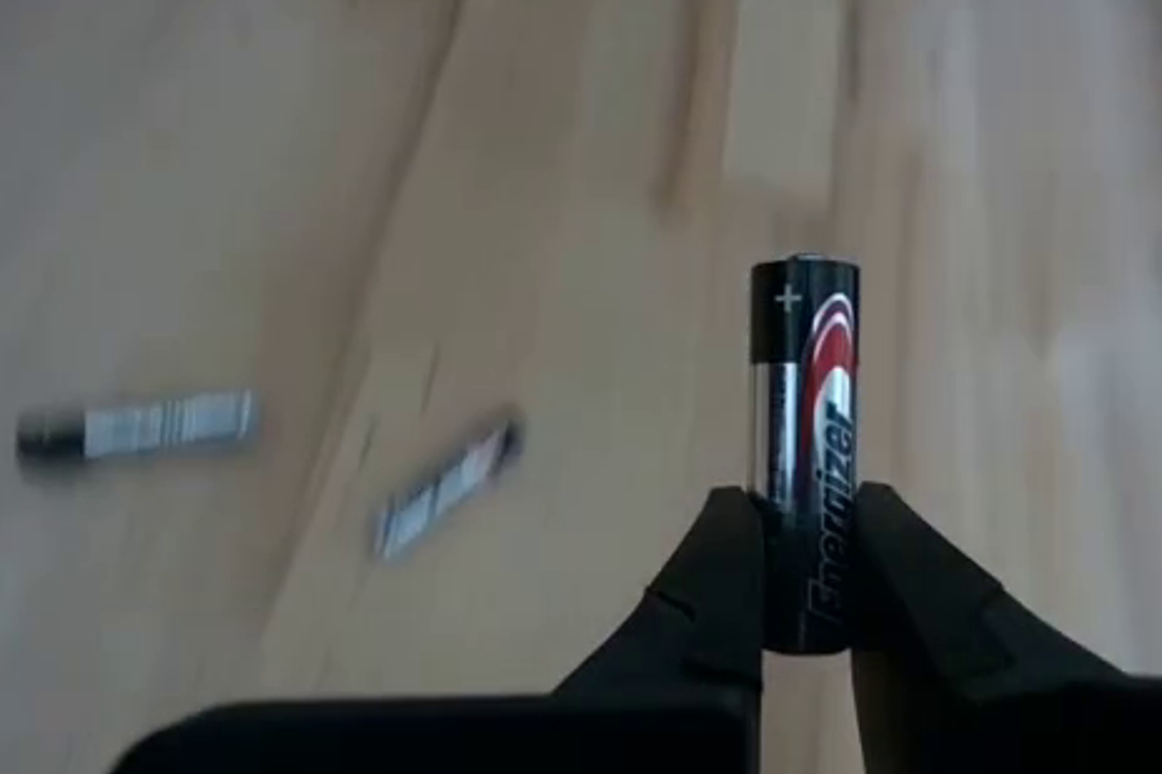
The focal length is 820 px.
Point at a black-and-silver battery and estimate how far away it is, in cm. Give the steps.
Location: (805, 284)
Edge pixels: (801, 652), (805, 256)
Size in the image = sqrt((805 - 801)^2 + (652 - 256)^2) = 396 px
True size ≈ 4.7 cm
Depth = focal length * true size / size in the image = 820 * 4.7 / 396 = 9.7 cm
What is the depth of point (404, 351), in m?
0.209
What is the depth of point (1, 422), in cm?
16.9
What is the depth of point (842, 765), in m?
0.212
